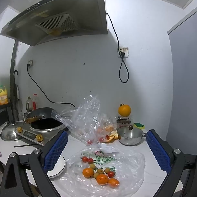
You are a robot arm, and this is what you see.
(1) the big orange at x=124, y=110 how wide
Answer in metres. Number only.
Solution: 0.096
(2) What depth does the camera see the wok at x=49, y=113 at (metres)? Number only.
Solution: 0.649
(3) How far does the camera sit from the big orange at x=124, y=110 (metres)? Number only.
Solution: 0.703
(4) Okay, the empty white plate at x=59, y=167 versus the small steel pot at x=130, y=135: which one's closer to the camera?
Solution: empty white plate
